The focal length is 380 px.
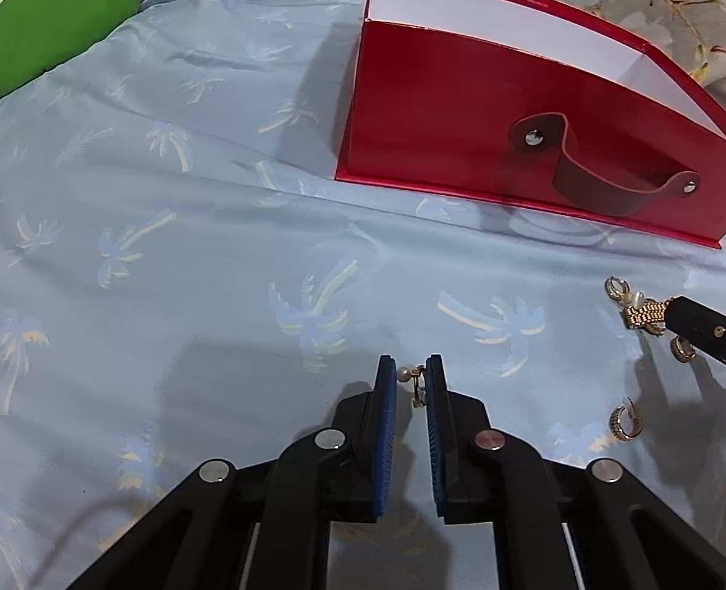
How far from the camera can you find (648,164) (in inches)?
6.75

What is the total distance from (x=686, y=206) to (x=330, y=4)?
1.409 ft

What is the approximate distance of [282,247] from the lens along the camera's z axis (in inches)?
6.84

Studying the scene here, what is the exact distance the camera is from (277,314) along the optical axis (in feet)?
0.51

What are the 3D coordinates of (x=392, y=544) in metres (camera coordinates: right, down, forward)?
(0.007, 0.085, 0.109)

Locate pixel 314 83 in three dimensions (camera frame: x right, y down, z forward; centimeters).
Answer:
(-4.3, -16.7, 26.9)

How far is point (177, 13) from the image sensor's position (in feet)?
1.06

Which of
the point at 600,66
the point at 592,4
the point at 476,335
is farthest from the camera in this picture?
the point at 592,4

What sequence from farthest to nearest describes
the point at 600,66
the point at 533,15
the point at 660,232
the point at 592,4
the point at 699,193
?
the point at 592,4
the point at 600,66
the point at 533,15
the point at 660,232
the point at 699,193

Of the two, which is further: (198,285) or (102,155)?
(102,155)

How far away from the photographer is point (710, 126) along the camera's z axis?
8.50 inches

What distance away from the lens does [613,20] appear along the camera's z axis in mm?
373

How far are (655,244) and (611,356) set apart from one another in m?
0.12

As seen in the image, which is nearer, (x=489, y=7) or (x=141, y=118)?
(x=141, y=118)

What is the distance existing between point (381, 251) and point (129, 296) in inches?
4.78

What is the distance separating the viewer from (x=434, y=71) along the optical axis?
5.85 inches

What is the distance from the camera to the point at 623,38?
0.28m

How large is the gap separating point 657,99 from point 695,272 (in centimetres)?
23.6

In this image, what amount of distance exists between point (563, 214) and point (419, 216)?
0.10 meters

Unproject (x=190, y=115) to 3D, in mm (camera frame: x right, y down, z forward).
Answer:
(-130, -126, 235)

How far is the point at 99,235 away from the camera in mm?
168

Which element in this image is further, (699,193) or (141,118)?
(141,118)

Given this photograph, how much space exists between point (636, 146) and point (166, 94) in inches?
13.41
